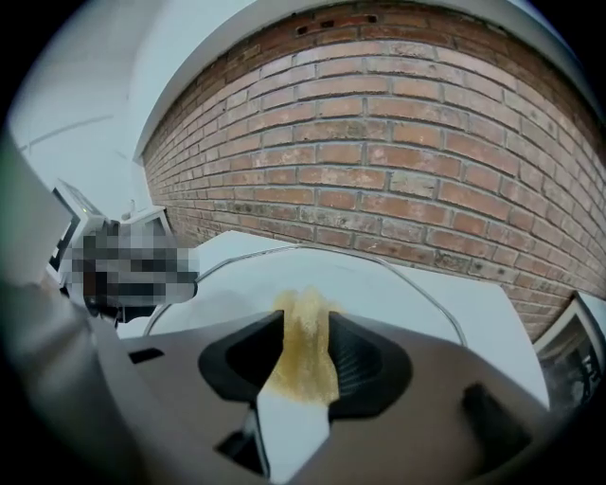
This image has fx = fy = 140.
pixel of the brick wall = (399, 160)
